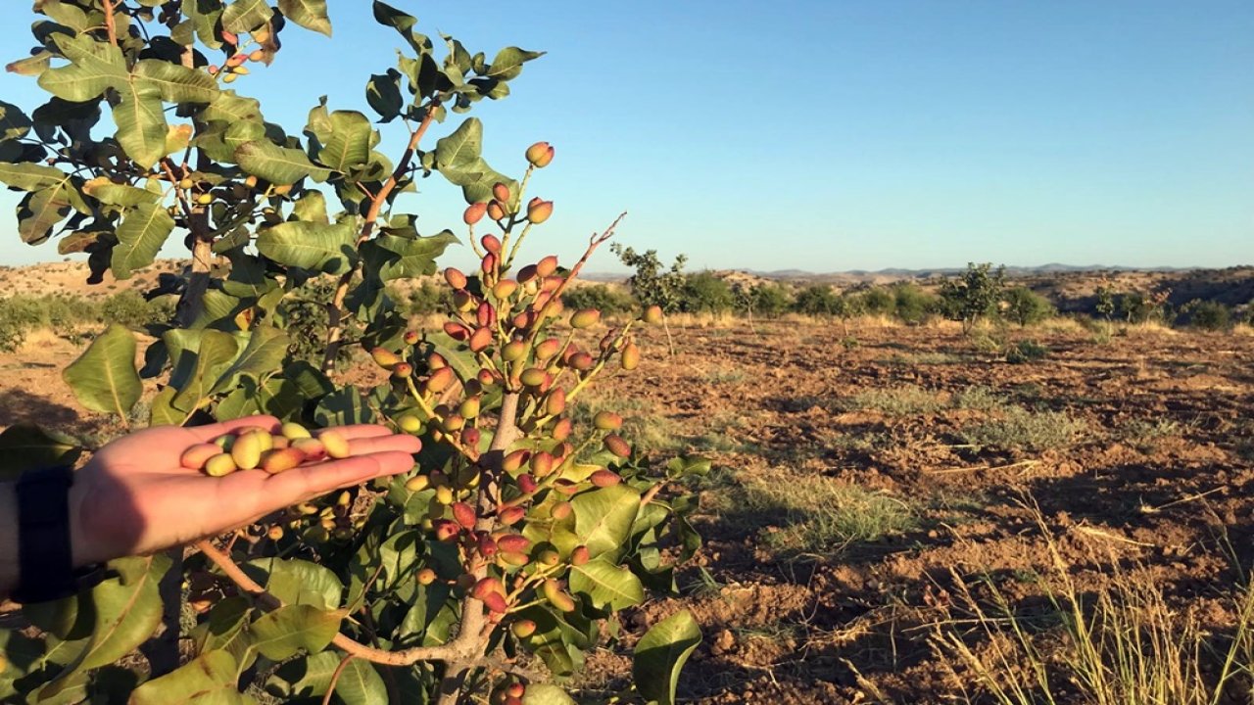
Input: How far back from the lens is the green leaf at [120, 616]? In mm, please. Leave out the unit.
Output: 424
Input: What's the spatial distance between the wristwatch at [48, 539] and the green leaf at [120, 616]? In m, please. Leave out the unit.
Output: 0.056
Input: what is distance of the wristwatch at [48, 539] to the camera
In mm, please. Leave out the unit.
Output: 438
